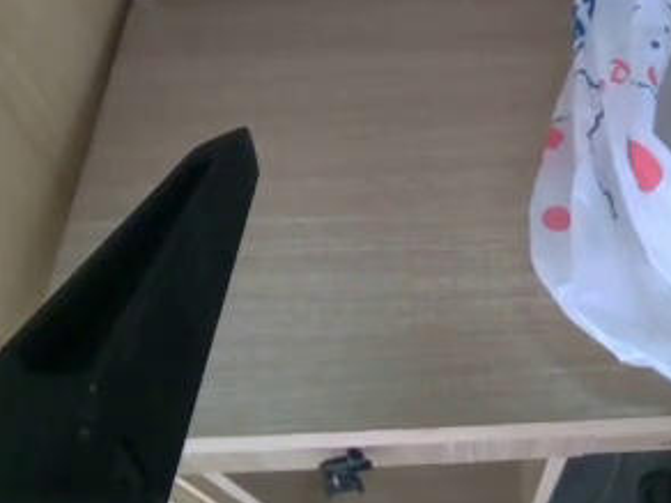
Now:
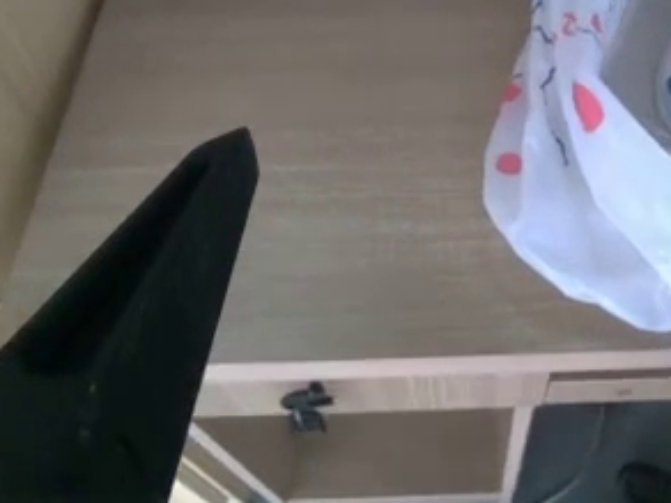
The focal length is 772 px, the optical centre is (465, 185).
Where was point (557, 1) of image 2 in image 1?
[603, 45]
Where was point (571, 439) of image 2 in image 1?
[595, 471]
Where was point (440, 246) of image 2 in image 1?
[481, 304]
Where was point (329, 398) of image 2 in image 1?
[368, 463]
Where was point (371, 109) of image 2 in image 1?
[403, 153]
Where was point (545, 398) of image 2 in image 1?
[584, 451]
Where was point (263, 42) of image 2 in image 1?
[288, 82]
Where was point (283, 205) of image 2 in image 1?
[316, 260]
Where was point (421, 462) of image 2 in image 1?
[442, 491]
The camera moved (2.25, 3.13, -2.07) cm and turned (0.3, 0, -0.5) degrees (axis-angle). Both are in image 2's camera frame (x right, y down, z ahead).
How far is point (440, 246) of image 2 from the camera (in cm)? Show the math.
Match in image 1: (481, 304)
Lens distortion: small
Without the rotation = (481, 304) rotated by (-0.3, 0, 0.5) degrees = (480, 308)
Shift in y = 308 - 246 = 62 px
Pixels from centre = 308 - 185 = 123 px
Depth = (focal length * move down - pixels from centre * move ahead) / shift = (772 * 3.13 - 123 * (-2.07)) / 62 = (2416.36 - (-254.61)) / 62 = 2670.97 / 62 = 43.1 cm
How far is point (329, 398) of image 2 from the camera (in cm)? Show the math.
Match in image 1: (368, 463)
Lens distortion: small
Without the rotation = (368, 463) rotated by (-0.3, 0, 0.5) degrees = (365, 467)
Shift in y = 467 - 398 = 69 px
Pixels from centre = 467 - 185 = 282 px
Depth = (focal length * move down - pixels from centre * move ahead) / shift = (772 * 3.13 - 282 * (-2.07)) / 69 = (2416.36 - (-583.74)) / 69 = 3000.1 / 69 = 43.5 cm
